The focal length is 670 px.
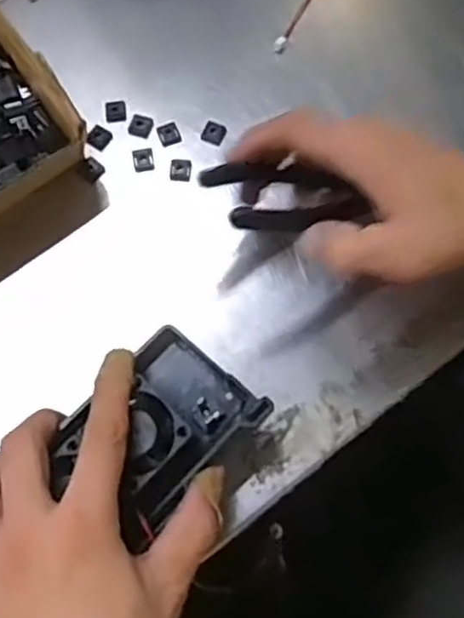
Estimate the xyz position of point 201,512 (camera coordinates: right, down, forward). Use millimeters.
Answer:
(-14, 88, 320)

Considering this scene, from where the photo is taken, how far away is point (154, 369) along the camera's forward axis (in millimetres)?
342

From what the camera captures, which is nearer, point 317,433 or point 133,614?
point 133,614

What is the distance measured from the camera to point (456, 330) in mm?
378

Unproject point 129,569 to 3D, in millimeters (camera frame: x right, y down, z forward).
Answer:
(-41, 102, 290)

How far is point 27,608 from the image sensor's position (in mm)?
283

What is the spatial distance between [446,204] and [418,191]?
1.4 cm

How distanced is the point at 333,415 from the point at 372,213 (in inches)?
4.51

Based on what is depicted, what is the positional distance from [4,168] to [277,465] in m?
0.22

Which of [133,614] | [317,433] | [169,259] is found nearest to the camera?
[133,614]

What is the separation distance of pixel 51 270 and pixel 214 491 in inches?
6.52

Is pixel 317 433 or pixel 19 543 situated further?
pixel 317 433

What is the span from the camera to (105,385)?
32.1 cm

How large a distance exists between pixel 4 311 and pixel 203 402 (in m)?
0.14

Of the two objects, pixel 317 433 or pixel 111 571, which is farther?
pixel 317 433

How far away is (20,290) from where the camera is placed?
40.3 centimetres

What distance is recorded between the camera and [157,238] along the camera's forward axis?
408 mm

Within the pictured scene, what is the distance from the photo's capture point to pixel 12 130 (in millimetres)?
386

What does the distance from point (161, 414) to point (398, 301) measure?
0.15 metres

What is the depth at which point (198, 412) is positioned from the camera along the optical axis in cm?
34.3

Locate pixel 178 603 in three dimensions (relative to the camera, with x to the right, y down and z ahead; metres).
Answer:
(-0.022, 0.118, 0.299)

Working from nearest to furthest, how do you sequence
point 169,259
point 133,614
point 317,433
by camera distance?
point 133,614, point 317,433, point 169,259

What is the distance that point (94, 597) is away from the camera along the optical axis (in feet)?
0.91
